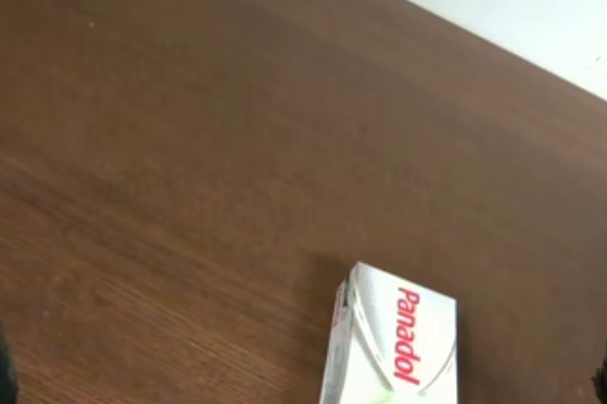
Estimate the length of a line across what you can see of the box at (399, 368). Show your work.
Actual size: about 5.4 cm
Endpoints: (326, 368), (455, 368)
Size in pixels = 455 - 326 = 129 px
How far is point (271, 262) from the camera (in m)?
0.300
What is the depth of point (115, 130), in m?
0.328
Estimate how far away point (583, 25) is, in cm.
56.8
